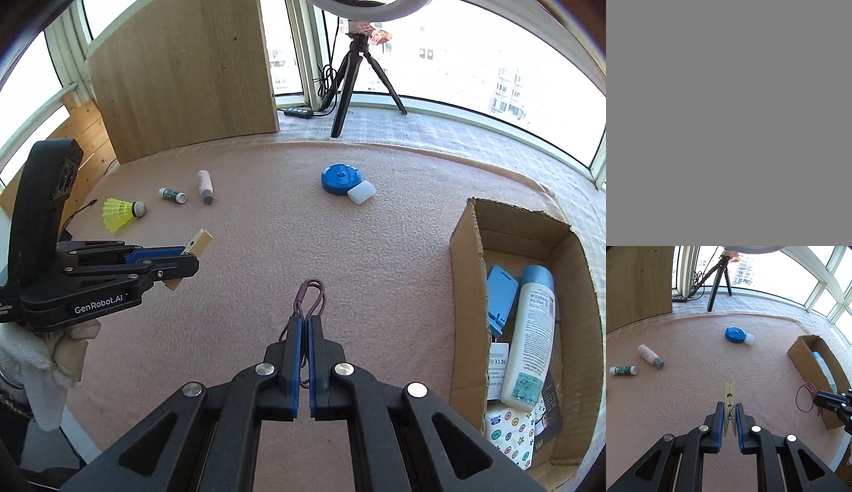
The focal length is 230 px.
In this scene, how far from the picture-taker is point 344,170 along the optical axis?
0.276 meters

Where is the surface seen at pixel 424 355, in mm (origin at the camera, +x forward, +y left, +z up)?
(164, -100, -77)

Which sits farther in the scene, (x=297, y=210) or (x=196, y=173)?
(x=196, y=173)

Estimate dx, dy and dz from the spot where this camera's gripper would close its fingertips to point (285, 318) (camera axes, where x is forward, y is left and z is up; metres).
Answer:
(0.073, 0.018, -0.012)

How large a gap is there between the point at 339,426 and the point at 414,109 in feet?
1.816

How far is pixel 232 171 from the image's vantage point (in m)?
0.338

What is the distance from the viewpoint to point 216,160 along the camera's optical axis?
36.8 cm

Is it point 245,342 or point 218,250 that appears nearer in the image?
point 245,342

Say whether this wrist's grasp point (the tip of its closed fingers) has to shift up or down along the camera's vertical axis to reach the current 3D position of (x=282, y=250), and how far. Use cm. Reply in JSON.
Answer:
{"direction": "up", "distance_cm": 4.9}

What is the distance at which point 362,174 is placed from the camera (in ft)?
0.942

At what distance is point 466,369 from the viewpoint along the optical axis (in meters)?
0.128

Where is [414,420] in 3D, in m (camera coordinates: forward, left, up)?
(0.052, -0.032, -0.046)

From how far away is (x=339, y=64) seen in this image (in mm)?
327

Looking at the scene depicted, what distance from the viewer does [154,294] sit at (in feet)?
0.778

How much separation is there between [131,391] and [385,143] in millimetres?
487

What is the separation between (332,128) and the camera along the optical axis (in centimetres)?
34.6

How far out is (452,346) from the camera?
0.163 meters

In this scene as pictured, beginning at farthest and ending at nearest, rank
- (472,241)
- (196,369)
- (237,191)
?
(237,191), (196,369), (472,241)

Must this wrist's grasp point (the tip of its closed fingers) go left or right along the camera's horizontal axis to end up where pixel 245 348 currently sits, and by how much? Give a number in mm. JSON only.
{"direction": "left", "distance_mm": 53}

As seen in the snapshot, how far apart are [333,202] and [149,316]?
0.256 m

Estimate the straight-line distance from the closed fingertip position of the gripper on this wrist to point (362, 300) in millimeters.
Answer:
87

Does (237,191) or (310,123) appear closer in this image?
(237,191)

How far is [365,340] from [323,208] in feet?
0.504

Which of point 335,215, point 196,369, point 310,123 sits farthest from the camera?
point 310,123

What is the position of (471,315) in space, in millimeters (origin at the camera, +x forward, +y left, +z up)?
(137, -124, -38)

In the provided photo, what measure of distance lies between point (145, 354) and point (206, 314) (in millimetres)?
93

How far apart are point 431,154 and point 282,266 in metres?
0.284
